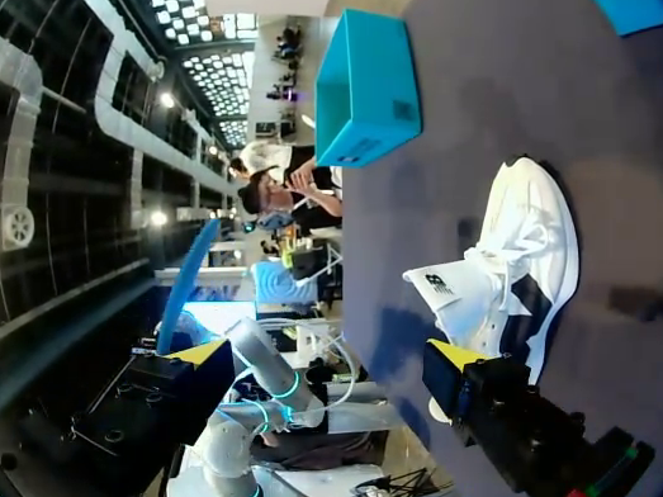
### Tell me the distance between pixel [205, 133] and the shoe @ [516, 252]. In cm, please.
Best guess: 910.2 cm.

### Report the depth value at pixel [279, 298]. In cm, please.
Its depth is about 320.8 cm.

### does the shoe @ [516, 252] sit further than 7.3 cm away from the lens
yes

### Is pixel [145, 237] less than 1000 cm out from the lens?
yes

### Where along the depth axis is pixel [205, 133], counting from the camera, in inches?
About 289.8 in from the camera.

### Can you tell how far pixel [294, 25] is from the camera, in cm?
Approximately 528.7 cm.

